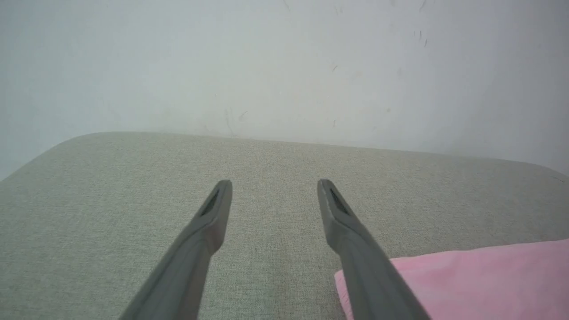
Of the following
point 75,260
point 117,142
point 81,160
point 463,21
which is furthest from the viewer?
point 463,21

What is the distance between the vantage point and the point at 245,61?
475 millimetres

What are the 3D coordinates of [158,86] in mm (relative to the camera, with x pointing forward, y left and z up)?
(504, 289, 156)

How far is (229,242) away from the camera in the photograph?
0.700 feet

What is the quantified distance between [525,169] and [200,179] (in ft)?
2.038

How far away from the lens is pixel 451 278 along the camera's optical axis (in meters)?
0.191

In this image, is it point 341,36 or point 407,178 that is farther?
point 341,36

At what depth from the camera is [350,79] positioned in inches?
19.56

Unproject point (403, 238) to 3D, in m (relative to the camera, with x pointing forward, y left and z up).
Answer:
(0.233, -0.129, -0.091)

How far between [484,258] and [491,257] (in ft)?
0.035

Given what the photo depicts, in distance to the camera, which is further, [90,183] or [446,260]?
[90,183]

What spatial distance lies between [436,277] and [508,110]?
1.981ft

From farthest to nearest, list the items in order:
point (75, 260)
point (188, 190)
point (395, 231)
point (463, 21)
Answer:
point (463, 21) → point (188, 190) → point (395, 231) → point (75, 260)

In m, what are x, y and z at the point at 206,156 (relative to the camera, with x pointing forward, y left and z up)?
(0.350, 0.121, -0.004)

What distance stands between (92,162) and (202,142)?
16.1 cm

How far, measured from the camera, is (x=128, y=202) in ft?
0.820

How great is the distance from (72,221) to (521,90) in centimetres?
88.4

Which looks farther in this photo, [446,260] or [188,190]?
[188,190]

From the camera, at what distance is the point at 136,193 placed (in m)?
0.264

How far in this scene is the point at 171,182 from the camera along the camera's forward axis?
284mm

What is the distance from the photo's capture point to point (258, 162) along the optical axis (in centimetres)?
34.6

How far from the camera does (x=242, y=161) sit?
345 mm

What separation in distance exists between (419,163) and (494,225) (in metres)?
0.150
